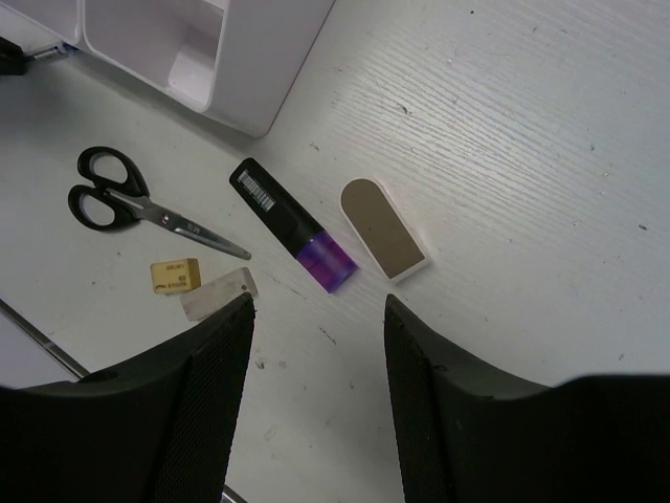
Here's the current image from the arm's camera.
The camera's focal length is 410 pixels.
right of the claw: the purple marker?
no
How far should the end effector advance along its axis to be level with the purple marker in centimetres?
about 9.9 centimeters
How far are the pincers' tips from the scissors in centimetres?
about 22.5 centimeters
